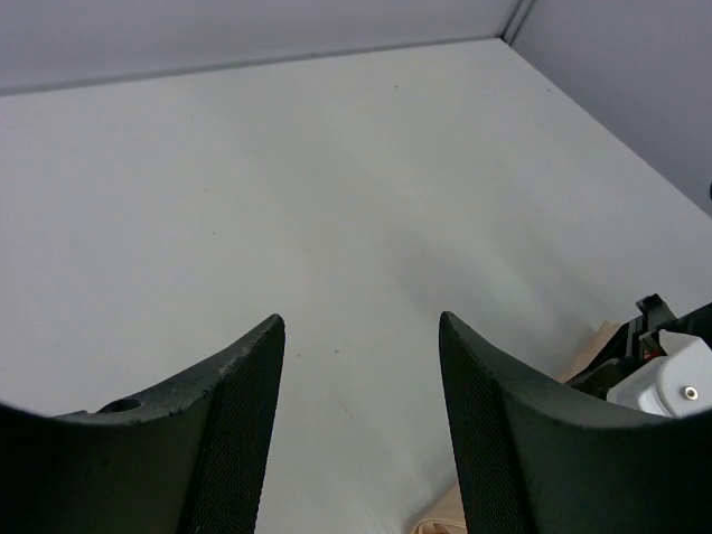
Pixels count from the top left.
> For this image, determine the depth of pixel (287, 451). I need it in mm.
282 millimetres
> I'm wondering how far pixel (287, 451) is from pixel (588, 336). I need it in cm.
29.1 centimetres
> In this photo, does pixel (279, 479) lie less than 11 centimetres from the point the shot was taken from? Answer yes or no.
No
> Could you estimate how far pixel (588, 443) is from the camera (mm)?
51 millimetres
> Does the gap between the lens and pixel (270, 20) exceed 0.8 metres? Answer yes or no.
No
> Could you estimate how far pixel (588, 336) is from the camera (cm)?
40.2 centimetres
